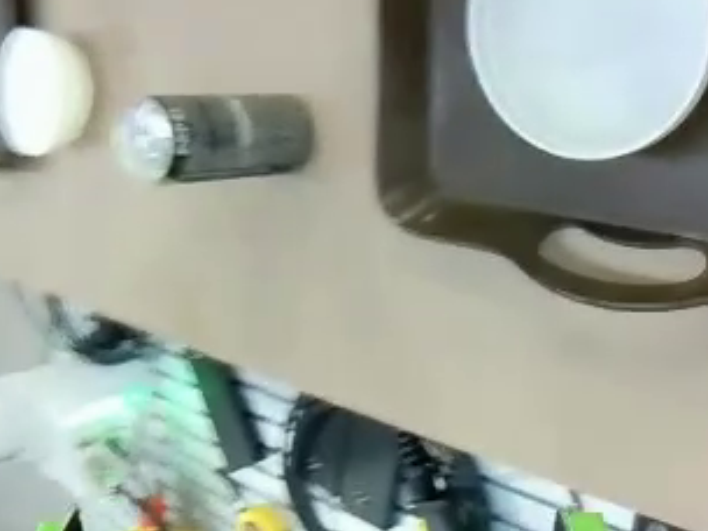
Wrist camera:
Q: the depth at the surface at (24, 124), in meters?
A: Around 0.719 m
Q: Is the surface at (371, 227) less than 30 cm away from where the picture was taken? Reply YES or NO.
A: NO
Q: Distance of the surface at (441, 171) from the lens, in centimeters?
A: Around 46.4 cm
